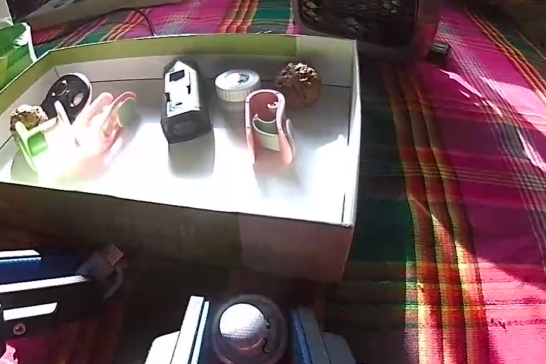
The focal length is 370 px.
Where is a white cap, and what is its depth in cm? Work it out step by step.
Pixel: (233, 86)
Endpoints: (215, 85), (258, 85)
Span in the image = 258 - 215 = 43 px
True span ≈ 2.5 cm
Depth = focal length · true span / span in the image = 370 · 2.5 / 43 = 21.5 cm
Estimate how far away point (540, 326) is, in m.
0.111
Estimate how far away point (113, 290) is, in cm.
14.1
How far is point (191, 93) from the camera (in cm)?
19.7
